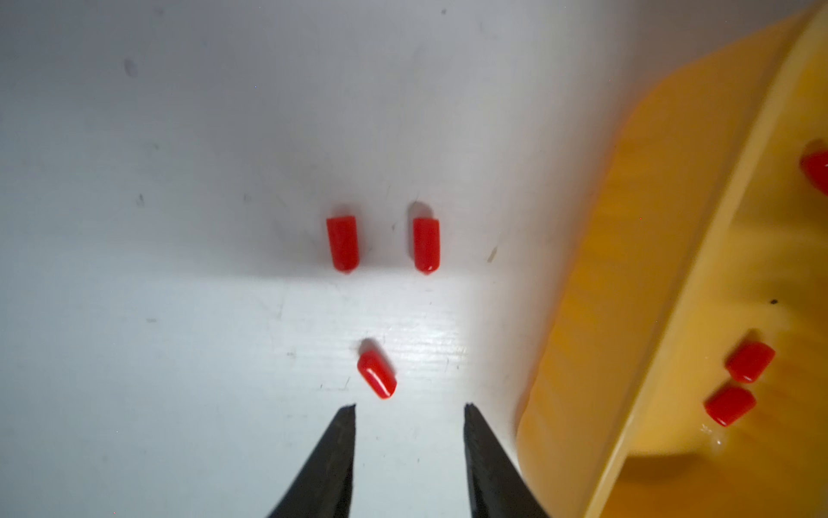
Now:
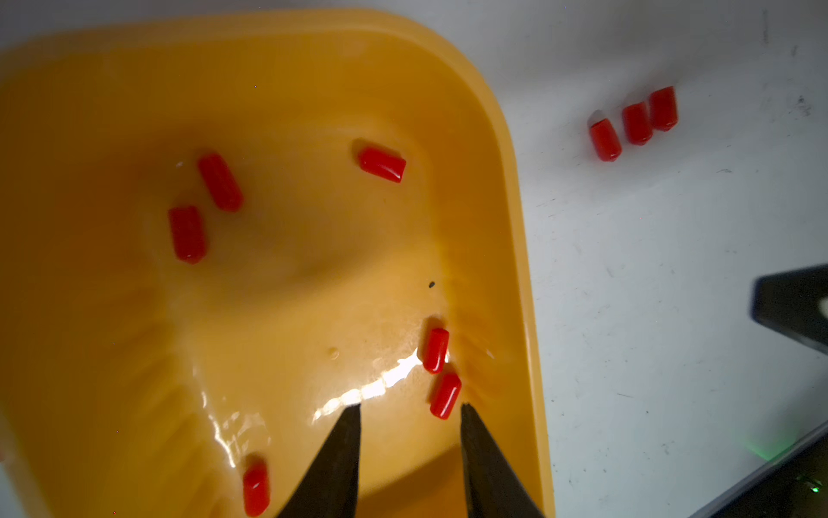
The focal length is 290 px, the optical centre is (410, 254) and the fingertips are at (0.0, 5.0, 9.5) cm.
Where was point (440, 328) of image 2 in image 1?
[763, 346]
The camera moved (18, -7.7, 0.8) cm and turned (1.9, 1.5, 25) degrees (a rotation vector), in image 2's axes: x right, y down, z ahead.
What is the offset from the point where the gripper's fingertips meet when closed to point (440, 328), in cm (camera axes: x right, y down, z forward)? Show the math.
Match in image 1: (763, 346)
Lens distortion: small
With the camera's turn undone = (763, 346) rotated by (-1.9, -1.5, -25) degrees = (753, 201)
Disparity in x = 753 − 440 = 313 px
Pixels from centre = 753 − 410 = 343 px
Depth = (focal length × move right − pixels from centre × move ahead) ÷ disparity = (290 × 18 − 343 × 0.8) ÷ 313 = (5220 − 274.4) ÷ 313 = 4945.6 ÷ 313 = 15.8 cm
Right of the camera ≈ 1.6 cm
Down from the camera ≈ 3.8 cm
Offset = (right, down, depth) − fingertips = (1.6, 3.8, 15.8) − (0.0, 5.0, 9.5) = (1.6, -1.2, 6.3) cm
Between the fingers? no
